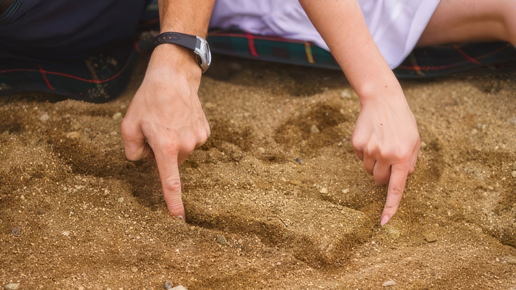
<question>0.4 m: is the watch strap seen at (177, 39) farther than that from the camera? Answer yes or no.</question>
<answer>yes</answer>
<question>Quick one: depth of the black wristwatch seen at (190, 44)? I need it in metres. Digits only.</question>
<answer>0.666</answer>
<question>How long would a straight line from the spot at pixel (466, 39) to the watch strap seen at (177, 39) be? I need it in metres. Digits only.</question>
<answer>0.427</answer>
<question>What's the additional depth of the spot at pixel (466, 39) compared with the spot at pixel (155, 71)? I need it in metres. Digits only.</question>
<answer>0.181</answer>
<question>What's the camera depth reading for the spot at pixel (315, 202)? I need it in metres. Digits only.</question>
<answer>0.695</answer>
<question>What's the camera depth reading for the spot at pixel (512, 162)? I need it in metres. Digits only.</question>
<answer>0.761</answer>
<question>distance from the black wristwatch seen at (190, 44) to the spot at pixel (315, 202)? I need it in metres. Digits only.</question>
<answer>0.244</answer>
